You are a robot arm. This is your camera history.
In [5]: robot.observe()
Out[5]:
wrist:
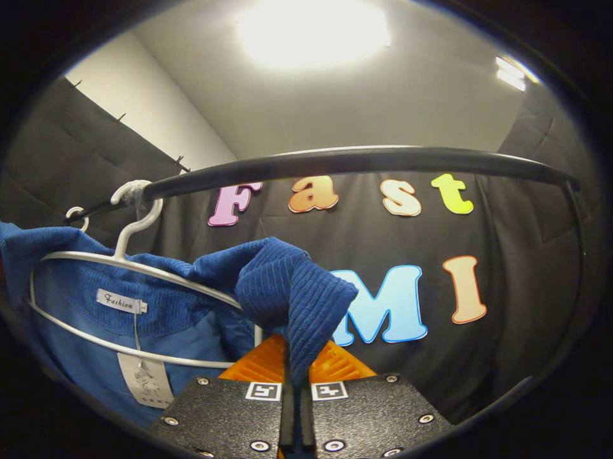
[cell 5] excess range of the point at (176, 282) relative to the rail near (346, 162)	1.6 inches.
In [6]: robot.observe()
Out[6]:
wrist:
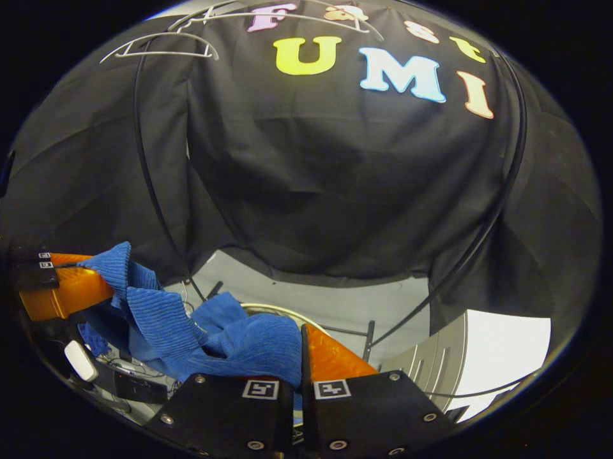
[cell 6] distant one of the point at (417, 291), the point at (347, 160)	The point at (417, 291).
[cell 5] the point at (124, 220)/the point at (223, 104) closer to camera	The point at (124, 220).
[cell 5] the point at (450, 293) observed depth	21.2 inches.
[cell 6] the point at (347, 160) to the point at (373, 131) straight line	7.1 inches.
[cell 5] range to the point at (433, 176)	33.6 inches.
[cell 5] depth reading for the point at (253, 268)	5.0 inches.
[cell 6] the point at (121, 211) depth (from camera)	22.6 inches.
